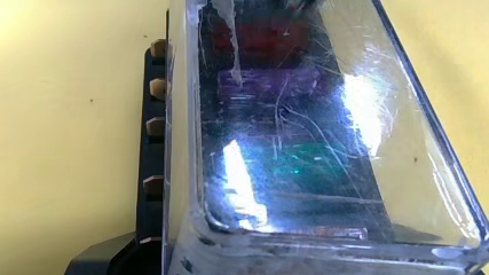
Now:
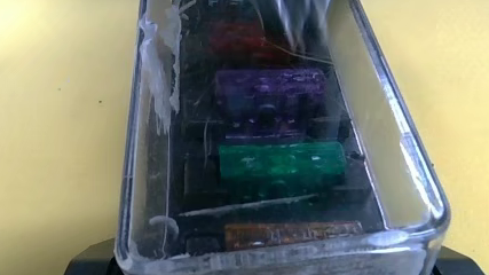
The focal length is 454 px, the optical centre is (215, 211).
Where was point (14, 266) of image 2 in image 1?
[9, 266]
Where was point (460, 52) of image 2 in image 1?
[449, 51]
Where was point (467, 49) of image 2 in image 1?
[456, 49]
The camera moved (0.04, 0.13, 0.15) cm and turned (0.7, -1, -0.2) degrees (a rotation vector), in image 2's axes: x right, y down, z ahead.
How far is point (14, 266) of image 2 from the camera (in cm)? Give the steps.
In image 1: (9, 266)
Lens distortion: small
With the camera's turn undone = (9, 266) rotated by (-0.7, 1, 0.2) degrees = (18, 270)
Disparity in x = 18 - 14 = 4 px, too small to triangulate
Depth by eye ≈ 10.8 cm
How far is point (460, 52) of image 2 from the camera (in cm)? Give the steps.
In image 1: (449, 51)
Lens distortion: too large to triangulate
Depth by eye ≈ 14.8 cm
